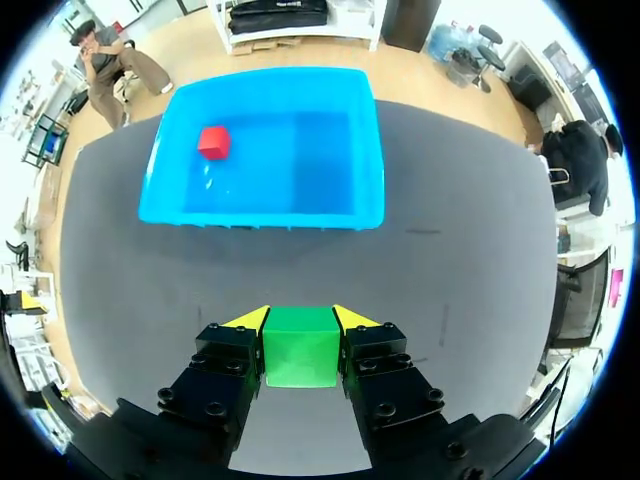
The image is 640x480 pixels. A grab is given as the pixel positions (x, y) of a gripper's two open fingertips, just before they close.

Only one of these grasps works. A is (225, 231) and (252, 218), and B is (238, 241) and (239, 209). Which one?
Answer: B

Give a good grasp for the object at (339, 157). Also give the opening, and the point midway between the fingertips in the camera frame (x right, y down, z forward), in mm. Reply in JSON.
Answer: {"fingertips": [[254, 241], [259, 208]], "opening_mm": 30, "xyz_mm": [-46, -7, 185]}

